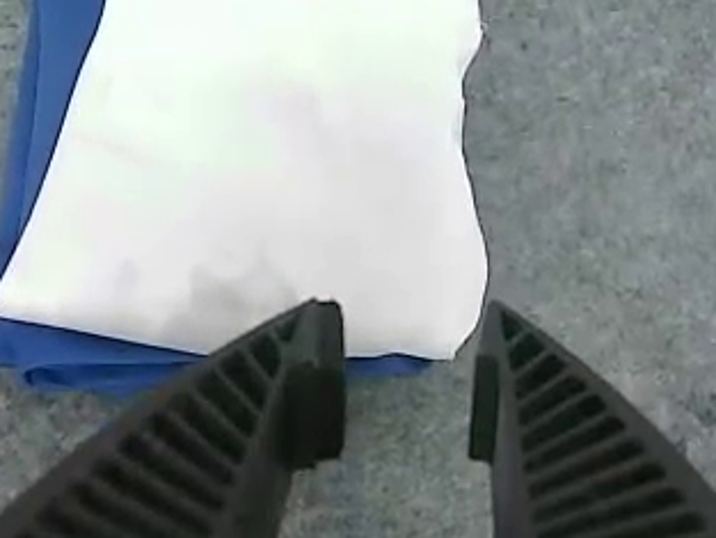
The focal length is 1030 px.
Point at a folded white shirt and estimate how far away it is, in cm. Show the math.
Position in the image: (266, 127)
Opposite edges: (66, 114), (467, 169)
Span in pixels = sqrt((467 - 66)^2 + (169 - 114)^2) = 405 px
Real span ≈ 12.0 cm
Distance = focal length * real span / span in pixels = 1030 * 12.0 / 405 = 30.5 cm
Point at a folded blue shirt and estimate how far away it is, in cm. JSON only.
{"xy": [44, 49], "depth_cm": 32.3}
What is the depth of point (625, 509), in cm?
9.3
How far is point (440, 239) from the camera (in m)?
0.30
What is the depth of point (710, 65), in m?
0.39
